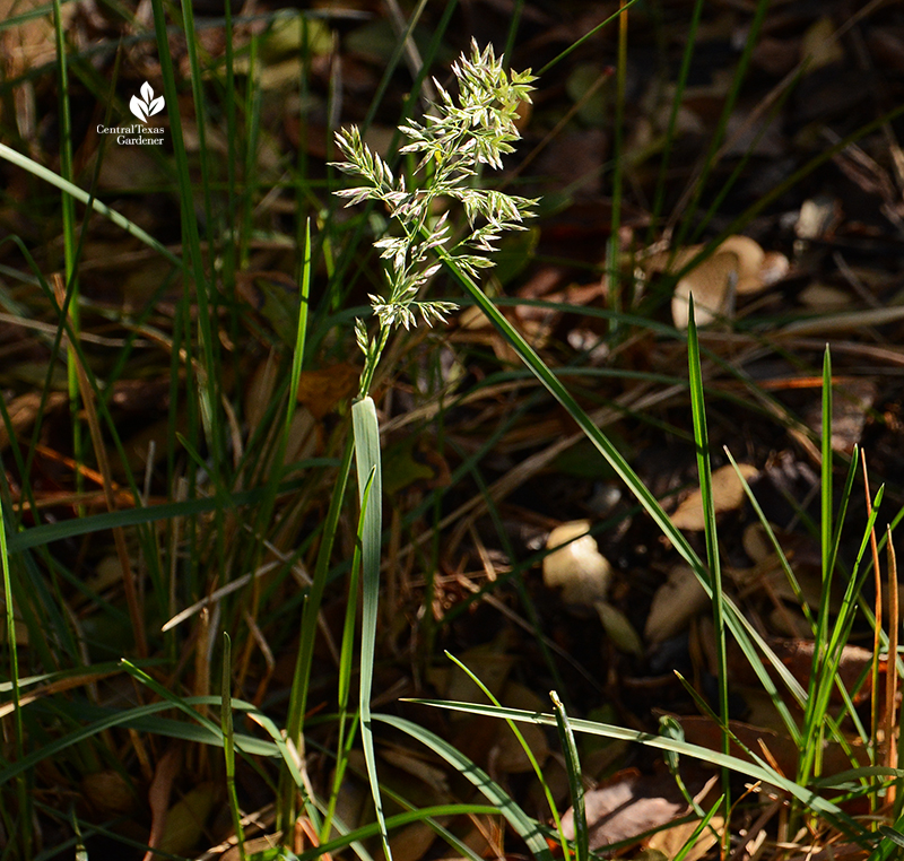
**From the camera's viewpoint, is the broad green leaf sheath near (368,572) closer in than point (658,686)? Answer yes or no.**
Yes

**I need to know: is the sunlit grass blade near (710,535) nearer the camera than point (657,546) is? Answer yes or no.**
Yes

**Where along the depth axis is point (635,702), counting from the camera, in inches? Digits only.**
16.1

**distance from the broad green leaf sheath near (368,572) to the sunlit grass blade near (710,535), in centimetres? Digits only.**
8.3

